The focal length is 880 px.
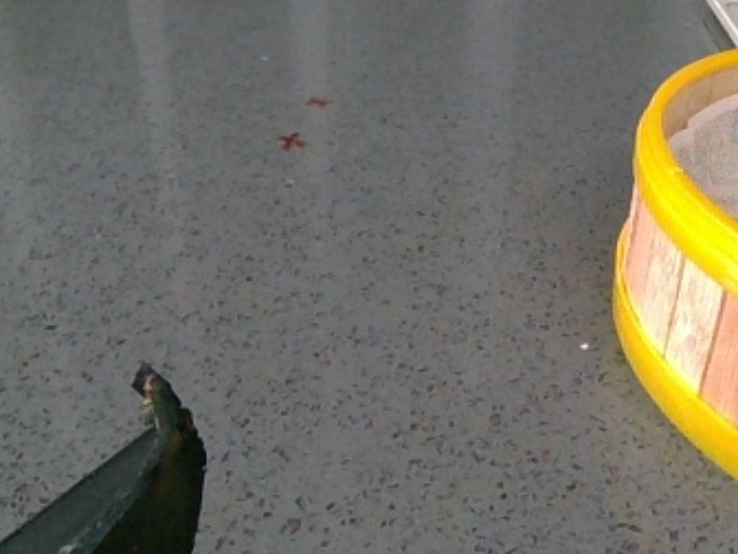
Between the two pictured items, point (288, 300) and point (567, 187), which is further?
point (567, 187)

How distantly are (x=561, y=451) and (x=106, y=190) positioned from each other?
0.767 feet

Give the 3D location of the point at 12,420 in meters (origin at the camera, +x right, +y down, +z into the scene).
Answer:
(-0.102, 0.041, 0.268)

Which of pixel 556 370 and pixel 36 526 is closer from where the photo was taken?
pixel 36 526

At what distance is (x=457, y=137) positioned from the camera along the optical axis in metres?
0.426

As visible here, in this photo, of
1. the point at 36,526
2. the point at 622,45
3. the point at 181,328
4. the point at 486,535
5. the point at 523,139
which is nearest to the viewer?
the point at 36,526

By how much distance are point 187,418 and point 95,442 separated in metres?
0.166

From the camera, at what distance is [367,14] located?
60.5 cm

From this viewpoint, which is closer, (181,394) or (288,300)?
(181,394)

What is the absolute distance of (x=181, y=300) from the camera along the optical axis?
1.039 feet

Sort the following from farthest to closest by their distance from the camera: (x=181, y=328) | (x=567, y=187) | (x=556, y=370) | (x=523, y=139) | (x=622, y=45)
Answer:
1. (x=622, y=45)
2. (x=523, y=139)
3. (x=567, y=187)
4. (x=181, y=328)
5. (x=556, y=370)

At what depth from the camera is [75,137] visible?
1.419 ft

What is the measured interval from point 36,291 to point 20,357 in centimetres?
3.8

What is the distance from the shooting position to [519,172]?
392 millimetres

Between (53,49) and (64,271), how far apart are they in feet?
0.824

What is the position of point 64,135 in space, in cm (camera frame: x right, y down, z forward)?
(-14.3, -6.7, 43.5)

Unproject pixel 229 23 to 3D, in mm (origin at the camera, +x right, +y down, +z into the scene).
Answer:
(-89, -165, 581)

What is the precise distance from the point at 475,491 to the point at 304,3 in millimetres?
468

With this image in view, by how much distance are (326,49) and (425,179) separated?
0.185m

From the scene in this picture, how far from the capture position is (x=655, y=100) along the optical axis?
0.294m

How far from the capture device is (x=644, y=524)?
222 millimetres

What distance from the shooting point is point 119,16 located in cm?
59.2

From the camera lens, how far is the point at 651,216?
0.824 ft
